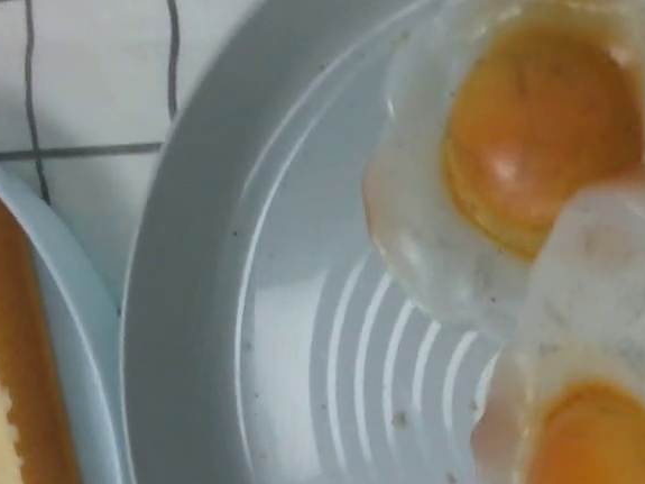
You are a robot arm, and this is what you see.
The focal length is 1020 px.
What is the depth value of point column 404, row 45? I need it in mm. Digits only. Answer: 194
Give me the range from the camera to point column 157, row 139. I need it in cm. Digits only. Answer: 24.3
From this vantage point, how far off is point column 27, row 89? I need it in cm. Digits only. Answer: 26.9
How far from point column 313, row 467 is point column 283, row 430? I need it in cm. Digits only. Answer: 1.1
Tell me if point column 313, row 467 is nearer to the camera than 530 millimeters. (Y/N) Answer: Y
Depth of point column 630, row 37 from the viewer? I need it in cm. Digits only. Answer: 16.3
